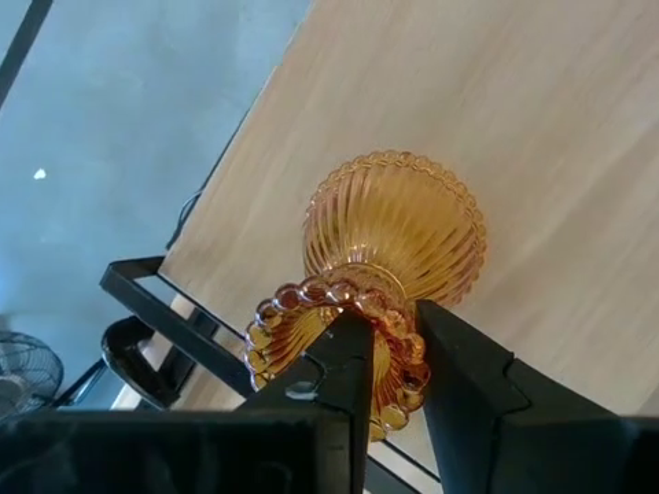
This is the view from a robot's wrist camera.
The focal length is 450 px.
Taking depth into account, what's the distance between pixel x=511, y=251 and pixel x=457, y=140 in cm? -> 5.2
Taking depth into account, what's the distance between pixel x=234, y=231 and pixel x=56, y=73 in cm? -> 150.3
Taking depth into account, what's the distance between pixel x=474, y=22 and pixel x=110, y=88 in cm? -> 139.7
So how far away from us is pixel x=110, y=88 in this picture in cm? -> 133.6
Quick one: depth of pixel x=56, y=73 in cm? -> 138.5
